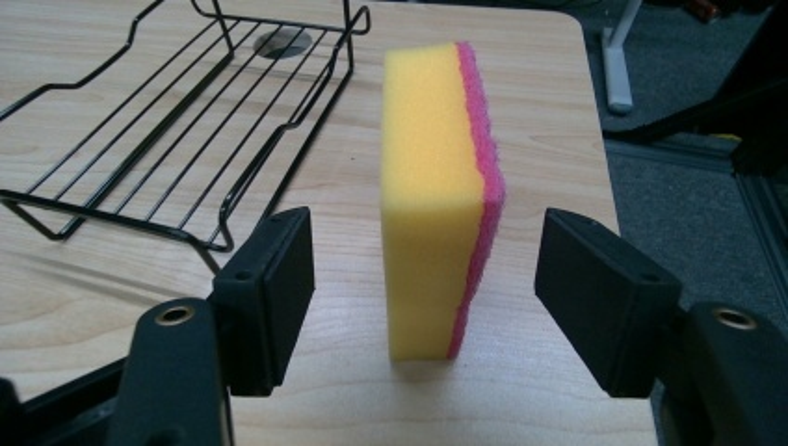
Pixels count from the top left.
How far should the jaws open to grab the yellow sponge? A rough figure will do. If something is missing from the image, reply None.
28 mm

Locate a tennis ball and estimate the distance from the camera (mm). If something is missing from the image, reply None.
None

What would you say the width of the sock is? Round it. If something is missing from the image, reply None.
None

